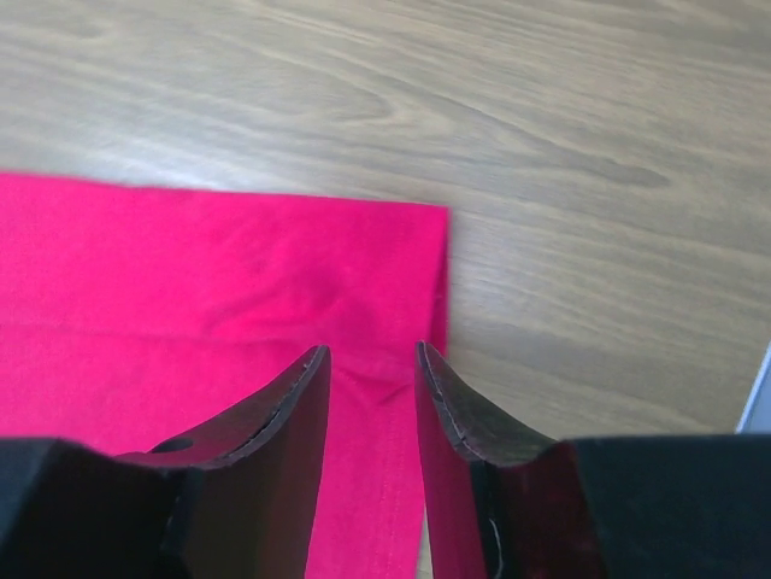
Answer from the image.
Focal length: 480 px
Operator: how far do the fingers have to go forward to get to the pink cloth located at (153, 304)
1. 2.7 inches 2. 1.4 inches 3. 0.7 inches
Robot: 1
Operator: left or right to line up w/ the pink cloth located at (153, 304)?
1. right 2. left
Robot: 2
